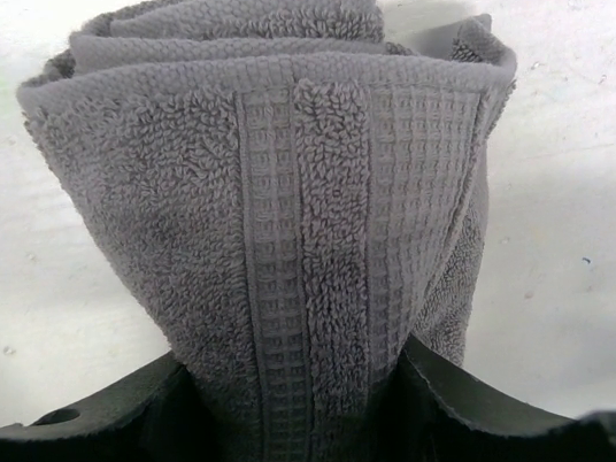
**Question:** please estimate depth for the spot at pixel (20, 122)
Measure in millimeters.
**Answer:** 151 mm

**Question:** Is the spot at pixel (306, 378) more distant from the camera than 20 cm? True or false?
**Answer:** false

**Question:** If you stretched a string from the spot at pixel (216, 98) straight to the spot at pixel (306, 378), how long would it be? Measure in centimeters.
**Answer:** 5.4 cm

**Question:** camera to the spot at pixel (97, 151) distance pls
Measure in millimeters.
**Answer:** 77 mm

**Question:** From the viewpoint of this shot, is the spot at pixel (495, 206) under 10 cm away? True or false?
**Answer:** false

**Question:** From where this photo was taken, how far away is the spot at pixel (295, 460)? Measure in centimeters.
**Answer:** 9.4 cm

